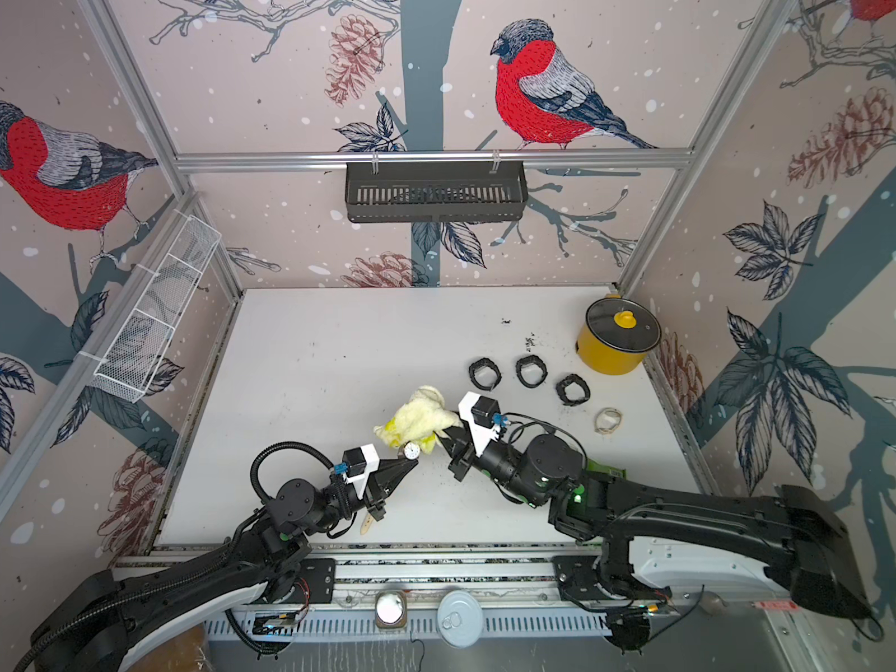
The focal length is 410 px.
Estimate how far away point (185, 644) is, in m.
0.648
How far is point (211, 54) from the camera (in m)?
0.810
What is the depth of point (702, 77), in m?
0.837
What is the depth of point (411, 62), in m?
0.831
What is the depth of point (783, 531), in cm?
43.6
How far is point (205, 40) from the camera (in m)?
0.783
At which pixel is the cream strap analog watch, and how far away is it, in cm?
(606, 419), 95.9 cm
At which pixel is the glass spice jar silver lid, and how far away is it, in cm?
(390, 604), 63.6 cm
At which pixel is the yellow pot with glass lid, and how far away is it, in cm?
(617, 332), 97.5 cm
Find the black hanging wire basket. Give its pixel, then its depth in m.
(424, 191), 1.079 m
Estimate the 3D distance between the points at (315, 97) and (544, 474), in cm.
84.9
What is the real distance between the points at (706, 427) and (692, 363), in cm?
14.7
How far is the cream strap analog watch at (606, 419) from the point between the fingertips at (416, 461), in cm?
53.0
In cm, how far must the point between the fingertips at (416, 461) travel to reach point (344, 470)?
14.5
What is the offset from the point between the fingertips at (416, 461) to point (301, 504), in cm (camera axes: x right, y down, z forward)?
-16.5, 2.3, -11.1
